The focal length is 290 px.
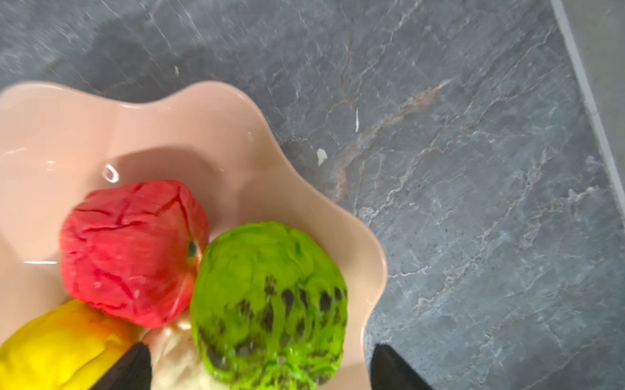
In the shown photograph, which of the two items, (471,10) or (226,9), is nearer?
(226,9)

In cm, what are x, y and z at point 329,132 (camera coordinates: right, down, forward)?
(1.0, -4.1, 20.6)

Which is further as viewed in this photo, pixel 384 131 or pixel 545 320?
pixel 545 320

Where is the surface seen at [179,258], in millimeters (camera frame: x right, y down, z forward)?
(-62, 27, 127)

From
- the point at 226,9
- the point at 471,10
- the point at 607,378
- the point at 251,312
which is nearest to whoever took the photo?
the point at 251,312

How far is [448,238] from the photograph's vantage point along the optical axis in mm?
223

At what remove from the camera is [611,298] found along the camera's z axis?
244 millimetres

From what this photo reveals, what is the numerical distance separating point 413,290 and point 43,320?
22.1 centimetres

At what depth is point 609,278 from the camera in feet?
0.799

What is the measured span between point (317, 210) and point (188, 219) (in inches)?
2.53

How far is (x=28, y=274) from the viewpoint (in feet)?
0.501

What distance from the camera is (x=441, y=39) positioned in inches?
8.60

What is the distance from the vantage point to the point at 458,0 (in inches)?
8.66

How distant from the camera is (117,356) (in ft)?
0.409

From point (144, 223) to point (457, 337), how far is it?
0.221m

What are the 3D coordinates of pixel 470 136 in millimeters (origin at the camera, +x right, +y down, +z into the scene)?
(108, -39, 224)

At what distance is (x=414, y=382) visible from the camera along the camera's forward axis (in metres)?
0.081

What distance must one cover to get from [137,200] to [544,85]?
0.275 meters

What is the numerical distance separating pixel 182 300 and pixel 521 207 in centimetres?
23.3

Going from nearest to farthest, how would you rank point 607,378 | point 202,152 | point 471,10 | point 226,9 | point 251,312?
point 251,312, point 202,152, point 226,9, point 471,10, point 607,378

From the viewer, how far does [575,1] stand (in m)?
0.235

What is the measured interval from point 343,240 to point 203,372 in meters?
0.085

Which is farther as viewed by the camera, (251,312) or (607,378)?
(607,378)
